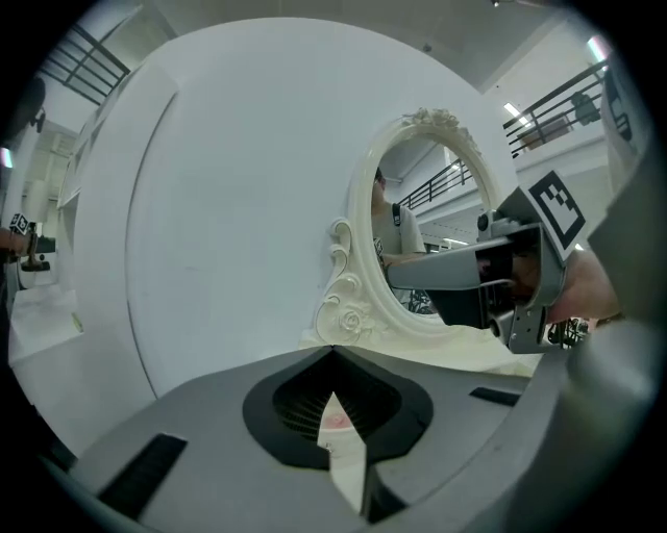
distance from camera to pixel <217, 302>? 39.0 centimeters
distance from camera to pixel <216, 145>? 35.6 centimeters
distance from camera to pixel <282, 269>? 38.5 centimeters
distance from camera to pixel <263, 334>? 39.8 centimeters
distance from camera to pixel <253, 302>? 39.1 centimeters
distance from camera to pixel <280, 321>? 39.5 centimeters
